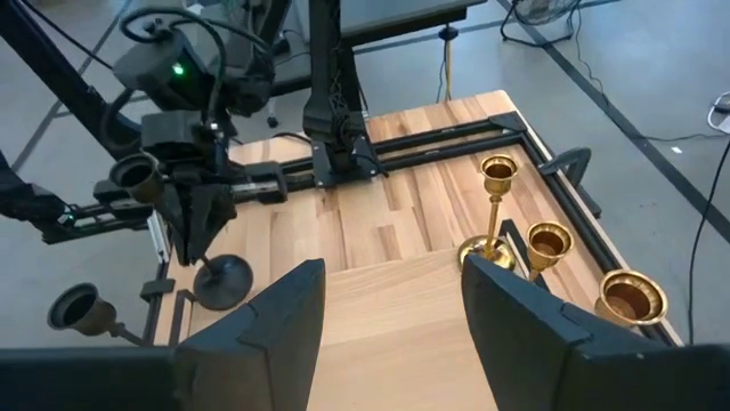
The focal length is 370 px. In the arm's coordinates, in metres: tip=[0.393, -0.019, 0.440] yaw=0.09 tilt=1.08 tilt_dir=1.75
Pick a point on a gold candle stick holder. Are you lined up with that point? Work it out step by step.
Gold candle stick holder: pixel (632, 303)
Going straight down, the gripper lands: below the picture
Gap right in the picture ≈ 0.129 m
Gap up in the picture ≈ 0.040 m
Picture right, in the arm's axes = (cos(yaw), sin(yaw)) = (cos(0.09), sin(0.09)) = (0.996, 0.090)
Picture up, in the arm's axes = (-sin(yaw), cos(yaw)) = (-0.090, 0.996)
Move = gap right × picture right + gap up × picture up = 0.129 × (0.996, 0.090) + 0.040 × (-0.090, 0.996) = (0.125, 0.051) m
New position = tip + move = (0.393, -0.019) + (0.125, 0.051) = (0.518, 0.032) m
Length of the move = √(0.125² + 0.051²) = 0.135 m
Lined up (within 0.02 m)? 0.135 ≥ 0.02, so no
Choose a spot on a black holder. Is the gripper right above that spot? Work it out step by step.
Black holder: pixel (224, 279)
Going straight down, the gripper lands: below the picture
Gap right in the picture ≈ -0.209 m
Gap up in the picture ≈ 0.154 m
Picture right, in the arm's axes = (cos(yaw), sin(yaw)) = (cos(0.09), sin(0.09)) = (0.996, 0.090)
Picture up, in the arm's axes = (-sin(yaw), cos(yaw)) = (-0.090, 0.996)
Move = gap right × picture right + gap up × picture up = -0.209 × (0.996, 0.090) + 0.154 × (-0.090, 0.996) = (-0.222, 0.135) m
New position = tip + move = (0.393, -0.019) + (-0.222, 0.135) = (0.171, 0.116) m
Length of the move = √((-0.222)² + 0.135²) = 0.260 m
Lined up (within 0.02 m)? 0.260 ≥ 0.02, so no
